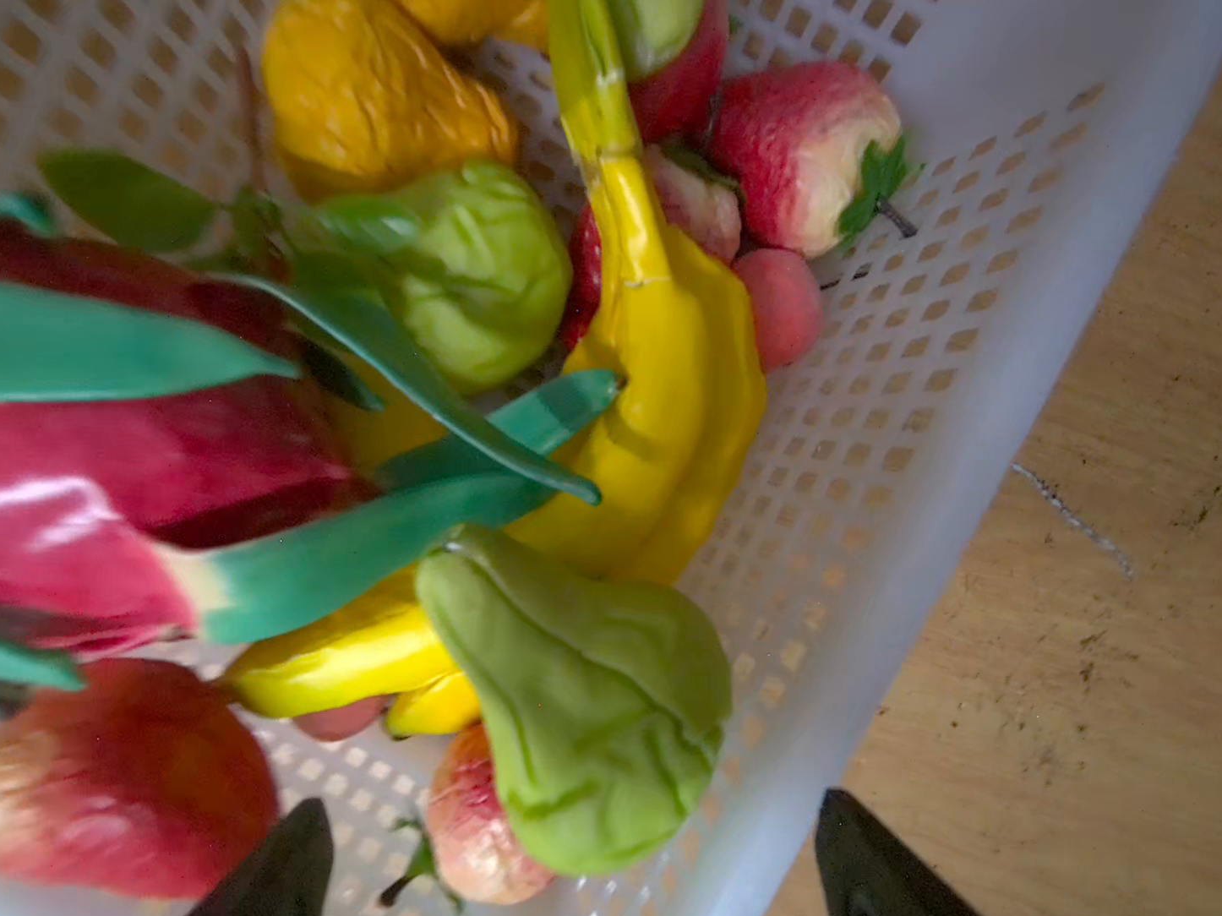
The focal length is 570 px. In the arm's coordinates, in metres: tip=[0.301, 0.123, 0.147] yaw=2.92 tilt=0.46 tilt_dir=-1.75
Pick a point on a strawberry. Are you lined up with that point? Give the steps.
Strawberry: pixel (806, 128)
Where the gripper would land: (565, 746)
Offset right in the picture ≈ 0.072 m
Offset up in the picture ≈ 0.157 m
Picture right, in the arm's axes = (cos(yaw), sin(yaw)) = (cos(2.92), sin(2.92)) = (-0.976, 0.220)
Picture up, in the arm's axes = (-sin(yaw), cos(yaw)) = (-0.220, -0.976)
Move = offset right × picture right + offset up × picture up = 0.072 × (-0.976, 0.220) + 0.157 × (-0.220, -0.976) = (-0.105, -0.137) m
Target = tip + move = (0.301, 0.123) + (-0.105, -0.137) = (0.196, -0.014) m
Length of the move = √((-0.105)² + (-0.137)²) = 0.173 m
Lined up (within 0.02 m)? 0.173 ≥ 0.02, so no
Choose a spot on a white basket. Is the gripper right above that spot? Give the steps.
White basket: pixel (1049, 96)
Where the gripper would land: (565, 746)
Offset right in the picture ≈ 0.125 m
Offset up in the picture ≈ 0.149 m
Picture right, in the arm's axes = (cos(yaw), sin(yaw)) = (cos(2.92), sin(2.92)) = (-0.976, 0.220)
Picture up, in the arm's axes = (-sin(yaw), cos(yaw)) = (-0.220, -0.976)
Move = offset right × picture right + offset up × picture up = 0.125 × (-0.976, 0.220) + 0.149 × (-0.220, -0.976) = (-0.155, -0.118) m
Target = tip + move = (0.301, 0.123) + (-0.155, -0.118) = (0.146, 0.005) m
Length of the move = √((-0.155)² + (-0.118)²) = 0.195 m
Lined up (within 0.02 m)? 0.195 ≥ 0.02, so no
